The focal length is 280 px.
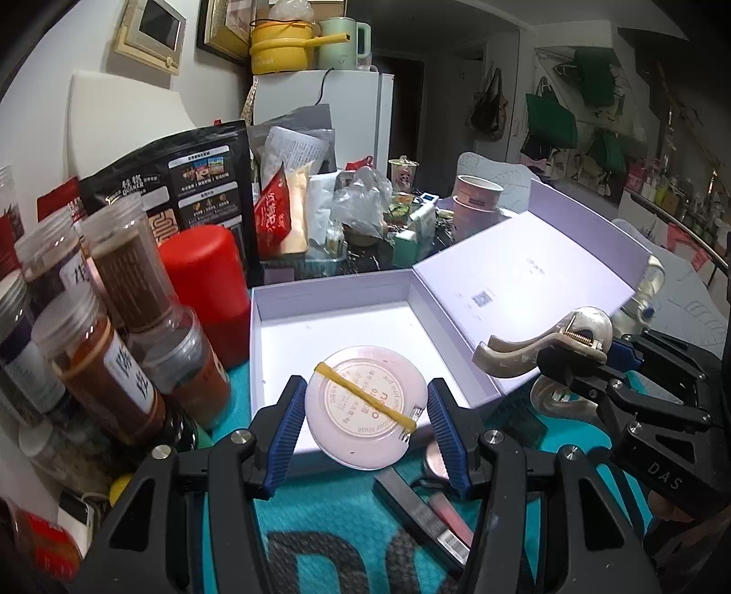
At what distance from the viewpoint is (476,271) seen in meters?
0.336

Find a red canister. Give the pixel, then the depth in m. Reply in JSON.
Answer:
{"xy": [206, 283], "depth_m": 0.242}

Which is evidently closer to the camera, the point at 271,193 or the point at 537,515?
the point at 537,515

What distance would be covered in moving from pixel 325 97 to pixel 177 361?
0.979 metres

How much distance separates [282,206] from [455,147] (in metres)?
2.841

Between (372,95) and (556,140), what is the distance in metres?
1.490

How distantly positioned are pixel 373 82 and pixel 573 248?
90.5cm

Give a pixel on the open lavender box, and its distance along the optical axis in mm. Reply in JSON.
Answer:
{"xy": [329, 293], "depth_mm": 375}

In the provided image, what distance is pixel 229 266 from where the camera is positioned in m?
0.262

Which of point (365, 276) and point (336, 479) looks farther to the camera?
point (365, 276)

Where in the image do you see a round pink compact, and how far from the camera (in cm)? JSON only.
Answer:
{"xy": [366, 407], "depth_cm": 11.0}

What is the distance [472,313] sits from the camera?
29.9cm

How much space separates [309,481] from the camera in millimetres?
216

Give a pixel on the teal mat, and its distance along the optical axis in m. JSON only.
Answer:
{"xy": [329, 517], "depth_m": 0.190}

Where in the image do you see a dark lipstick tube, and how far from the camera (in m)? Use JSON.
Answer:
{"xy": [416, 512], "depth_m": 0.177}

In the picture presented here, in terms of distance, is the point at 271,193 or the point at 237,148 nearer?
the point at 237,148

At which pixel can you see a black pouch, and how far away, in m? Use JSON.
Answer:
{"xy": [183, 183], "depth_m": 0.270}

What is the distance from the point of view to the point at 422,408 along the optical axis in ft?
0.369

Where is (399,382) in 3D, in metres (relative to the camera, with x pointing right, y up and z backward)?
(0.015, -0.032, -0.118)

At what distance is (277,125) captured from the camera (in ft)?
1.639

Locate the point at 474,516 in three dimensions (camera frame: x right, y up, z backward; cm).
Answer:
(10.1, -18.8, -18.8)

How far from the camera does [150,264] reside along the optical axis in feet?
0.551

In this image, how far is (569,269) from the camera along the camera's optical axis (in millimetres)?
279
